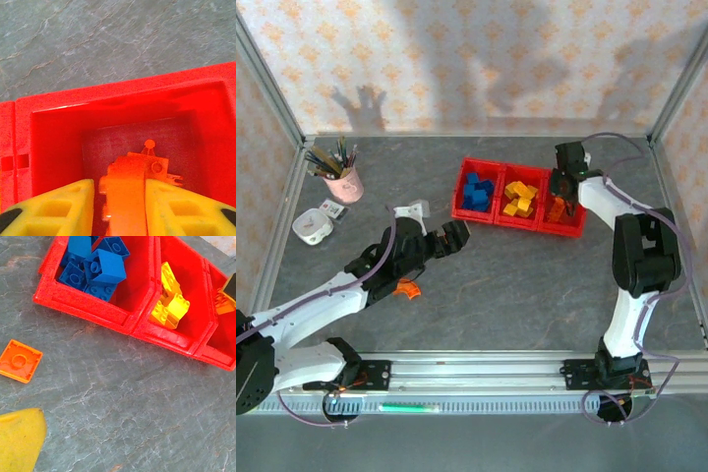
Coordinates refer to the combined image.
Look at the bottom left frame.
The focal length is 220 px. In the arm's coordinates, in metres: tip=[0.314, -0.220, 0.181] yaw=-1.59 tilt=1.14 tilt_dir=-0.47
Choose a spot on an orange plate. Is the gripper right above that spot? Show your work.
Orange plate: pixel (18, 361)
Spot straight below the gripper: (29, 439)
Error right in the picture ≈ -0.030 m
Error up in the picture ≈ 0.066 m
Picture right, in the arm's axes = (cos(yaw), sin(yaw)) = (cos(-1.59), sin(-1.59)) = (-0.019, -1.000)
Picture up, in the arm's axes = (-sin(yaw), cos(yaw)) = (1.000, -0.019)
Move = error right × picture right + error up × picture up = -0.030 × (-0.019, -1.000) + 0.066 × (1.000, -0.019) = (0.067, 0.029) m
Target = tip + move = (0.314, -0.220) + (0.067, 0.029) = (0.381, -0.191) m
Distance to move = √(0.067² + 0.029²) = 0.073 m
Lined up (within 0.02 m)? 0.073 ≥ 0.02, so no
